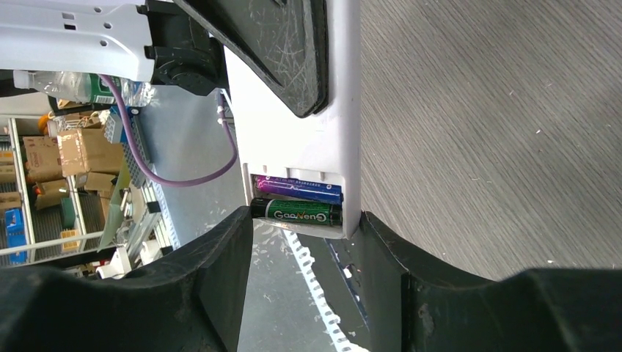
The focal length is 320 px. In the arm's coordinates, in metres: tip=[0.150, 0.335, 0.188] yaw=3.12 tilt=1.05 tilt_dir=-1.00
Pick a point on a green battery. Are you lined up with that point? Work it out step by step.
Green battery: at (297, 211)
Going straight down, the gripper lands at: (306, 212)
Offset right in the picture: about 0.005 m, ignoring height (the point only appears left of the landing spot because of the viewpoint)
Offset up in the picture: about 0.003 m
Picture right, in the arm's axes = (cos(yaw), sin(yaw)) = (cos(3.12), sin(3.12)) = (-1.000, 0.022)
Picture up, in the arm's axes = (-sin(yaw), cos(yaw)) = (-0.022, -1.000)
Move = offset right * picture right + offset up * picture up = 0.005 * (-1.000, 0.022) + 0.003 * (-0.022, -1.000) = (-0.005, -0.003) m
Target = tip + move = (0.150, 0.335) + (-0.005, -0.003) = (0.145, 0.332) m
Distance to move = sqrt((-0.005)^2 + (-0.003)^2) = 0.006 m
Lined up (within 0.02 m)? 0.006 < 0.02, so yes
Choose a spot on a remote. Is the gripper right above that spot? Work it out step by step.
Remote: at (293, 139)
Going straight down, the gripper lands at: (306, 212)
Offset right in the picture: about 0.012 m, ignoring height (the point only appears left of the landing spot because of the viewpoint)
Offset up in the picture: about 0.033 m
Picture right, in the arm's axes = (cos(yaw), sin(yaw)) = (cos(3.12), sin(3.12)) = (-1.000, 0.022)
Picture up, in the arm's axes = (-sin(yaw), cos(yaw)) = (-0.022, -1.000)
Move = offset right * picture right + offset up * picture up = 0.012 * (-1.000, 0.022) + 0.033 * (-0.022, -1.000) = (-0.013, -0.033) m
Target = tip + move = (0.150, 0.335) + (-0.013, -0.033) = (0.137, 0.302) m
Distance to move = sqrt((-0.013)^2 + (-0.033)^2) = 0.035 m
Lined up (within 0.02 m)? 0.035 >= 0.02, so no
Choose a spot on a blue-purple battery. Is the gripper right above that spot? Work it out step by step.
Blue-purple battery: at (297, 188)
Going straight down, the gripper lands at: (306, 212)
Offset right in the picture: about 0.007 m, ignoring height (the point only appears left of the landing spot because of the viewpoint)
Offset up in the picture: about 0.013 m
Picture right, in the arm's axes = (cos(yaw), sin(yaw)) = (cos(3.12), sin(3.12)) = (-1.000, 0.022)
Picture up, in the arm's axes = (-sin(yaw), cos(yaw)) = (-0.022, -1.000)
Move = offset right * picture right + offset up * picture up = 0.007 * (-1.000, 0.022) + 0.013 * (-0.022, -1.000) = (-0.007, -0.013) m
Target = tip + move = (0.150, 0.335) + (-0.007, -0.013) = (0.143, 0.322) m
Distance to move = sqrt((-0.007)^2 + (-0.013)^2) = 0.015 m
Lined up (within 0.02 m)? 0.015 < 0.02, so yes
